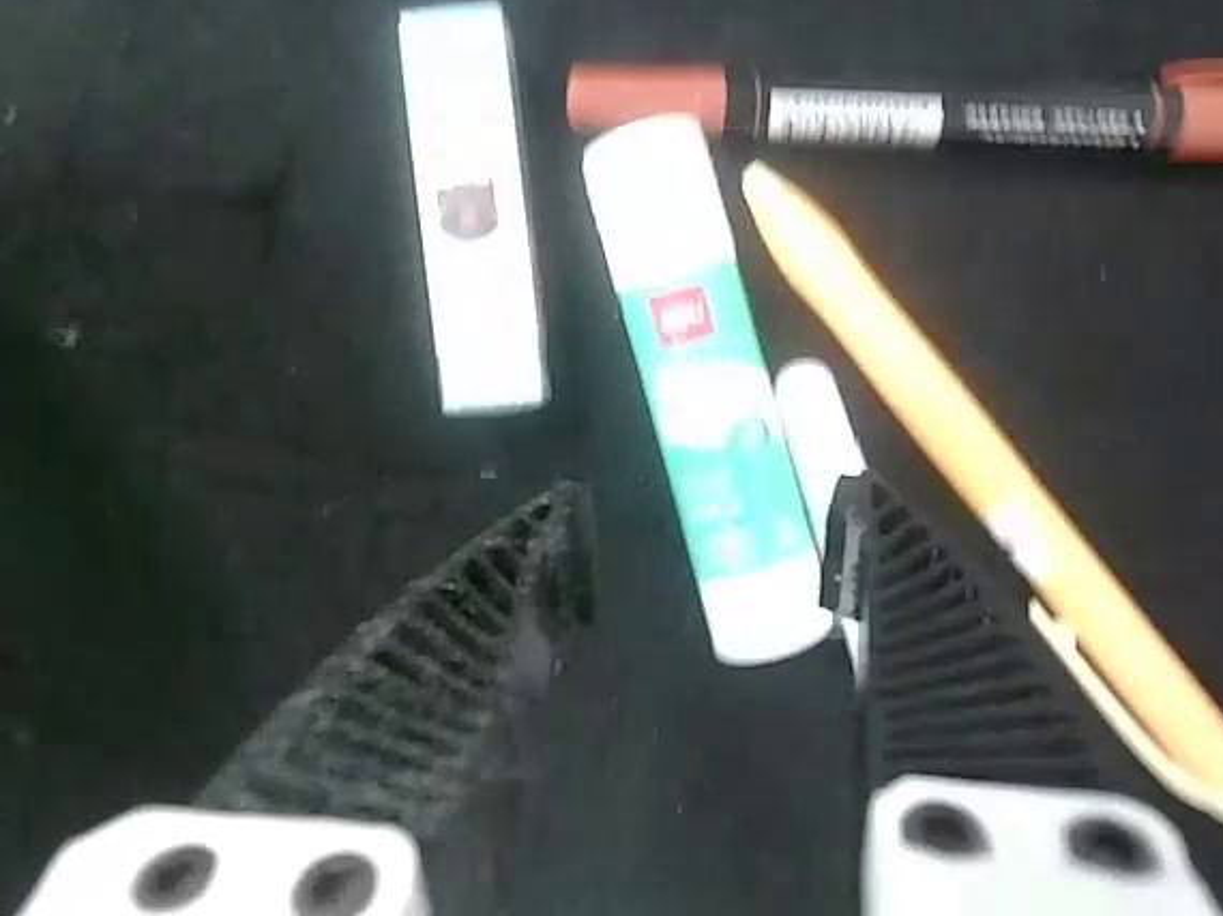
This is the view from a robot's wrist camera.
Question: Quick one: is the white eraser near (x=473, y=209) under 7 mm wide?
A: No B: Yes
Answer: A: No

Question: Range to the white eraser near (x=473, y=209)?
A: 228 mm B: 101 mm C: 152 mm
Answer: C: 152 mm

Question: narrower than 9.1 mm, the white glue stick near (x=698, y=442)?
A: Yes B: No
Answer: B: No

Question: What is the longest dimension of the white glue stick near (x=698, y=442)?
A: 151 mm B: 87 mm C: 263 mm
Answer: B: 87 mm

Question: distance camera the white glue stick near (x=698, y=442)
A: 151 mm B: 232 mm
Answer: A: 151 mm

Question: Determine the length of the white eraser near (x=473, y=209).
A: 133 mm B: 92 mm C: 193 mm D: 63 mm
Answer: D: 63 mm

